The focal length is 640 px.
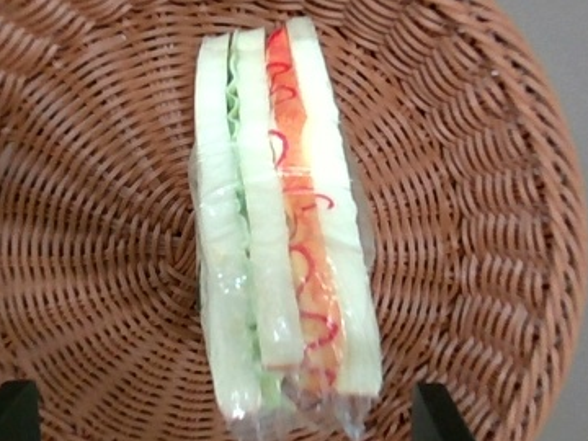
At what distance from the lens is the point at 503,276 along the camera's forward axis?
0.273 m

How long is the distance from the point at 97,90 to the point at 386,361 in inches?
7.07

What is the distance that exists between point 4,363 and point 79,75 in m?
0.136

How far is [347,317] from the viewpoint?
181 millimetres

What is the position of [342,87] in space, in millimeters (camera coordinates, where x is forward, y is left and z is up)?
(276, -21, 58)

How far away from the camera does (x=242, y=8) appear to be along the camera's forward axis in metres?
0.268

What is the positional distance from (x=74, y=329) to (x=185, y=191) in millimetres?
82

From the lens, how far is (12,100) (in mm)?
269

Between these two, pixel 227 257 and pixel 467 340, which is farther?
pixel 467 340

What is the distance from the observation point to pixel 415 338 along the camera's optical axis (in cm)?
29.9

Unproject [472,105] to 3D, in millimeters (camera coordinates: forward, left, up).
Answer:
(256, -72, 47)

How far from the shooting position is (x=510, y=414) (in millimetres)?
261

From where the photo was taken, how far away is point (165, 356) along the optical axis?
297 millimetres

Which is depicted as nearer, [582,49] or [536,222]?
[536,222]

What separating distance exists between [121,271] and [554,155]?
189mm

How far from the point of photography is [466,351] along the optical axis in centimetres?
28.7

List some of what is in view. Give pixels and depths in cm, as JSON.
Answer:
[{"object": "sandwich", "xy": [281, 229], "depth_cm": 19.4}]

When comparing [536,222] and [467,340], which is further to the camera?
[467,340]
